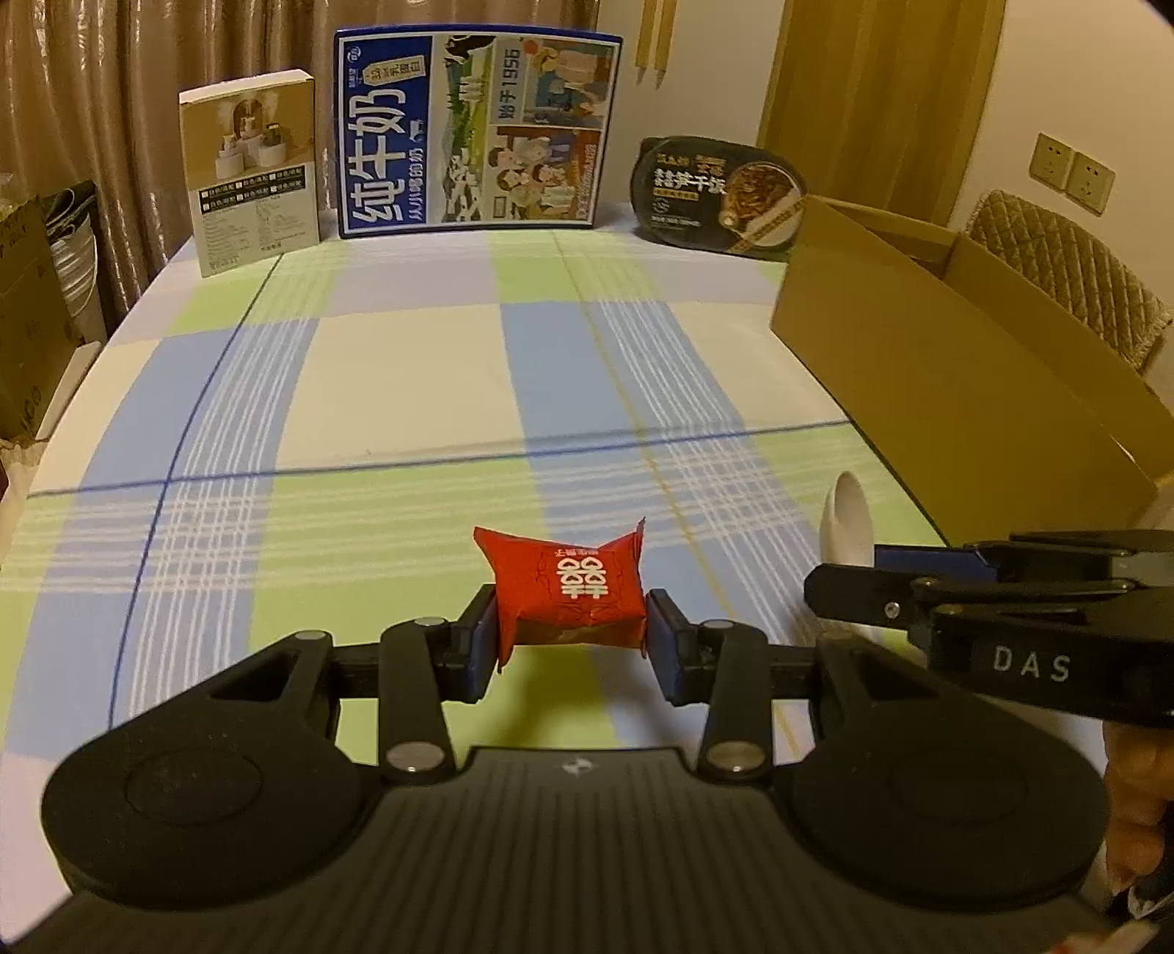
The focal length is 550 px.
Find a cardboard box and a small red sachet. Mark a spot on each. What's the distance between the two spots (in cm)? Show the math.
Cardboard box: at (1004, 415), depth: about 23.3 cm
Small red sachet: at (556, 591), depth: about 14.3 cm
Difference across the image: about 24.8 cm
Depth difference = 23.3 - 14.3 = 9.0 cm
Total distance = sqrt(difference across the image^2 + depth difference^2) = sqrt(24.8^2 + 9.0^2) = 26.4 cm
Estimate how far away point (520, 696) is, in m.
0.203
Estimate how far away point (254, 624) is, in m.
0.206
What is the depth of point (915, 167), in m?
0.722
